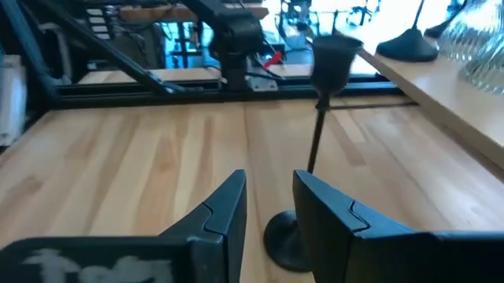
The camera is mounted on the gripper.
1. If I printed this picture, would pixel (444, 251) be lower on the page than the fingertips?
Yes.
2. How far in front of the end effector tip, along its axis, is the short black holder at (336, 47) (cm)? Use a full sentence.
Along the tool axis, the short black holder at (336, 47) sits beyond the tool tip by 6.0 centimetres.
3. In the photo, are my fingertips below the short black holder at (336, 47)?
Yes.
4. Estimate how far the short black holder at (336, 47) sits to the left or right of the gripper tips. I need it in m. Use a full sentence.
To line the gripper up with the short black holder at (336, 47), it needs to move 0.039 metres to the right.
